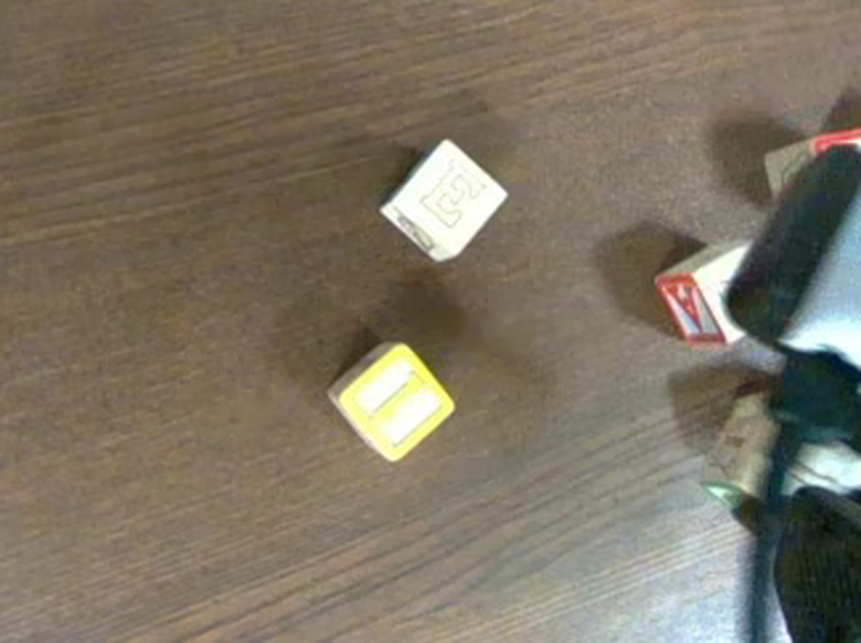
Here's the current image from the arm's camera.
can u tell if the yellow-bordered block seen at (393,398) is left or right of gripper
right
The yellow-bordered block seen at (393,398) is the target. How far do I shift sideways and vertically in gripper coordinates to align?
1.0 cm right / 10.5 cm down
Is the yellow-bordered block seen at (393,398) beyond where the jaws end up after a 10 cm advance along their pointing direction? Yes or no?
yes
